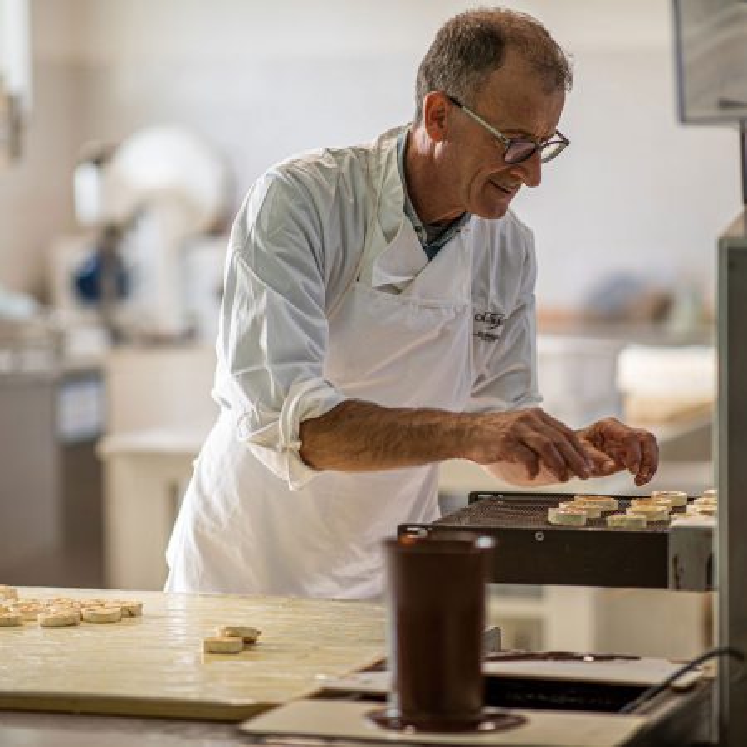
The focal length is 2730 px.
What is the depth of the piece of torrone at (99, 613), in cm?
304.3
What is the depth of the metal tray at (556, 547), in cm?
289.3
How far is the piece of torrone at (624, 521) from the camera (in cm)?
292.1
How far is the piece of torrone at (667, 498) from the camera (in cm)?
311.2
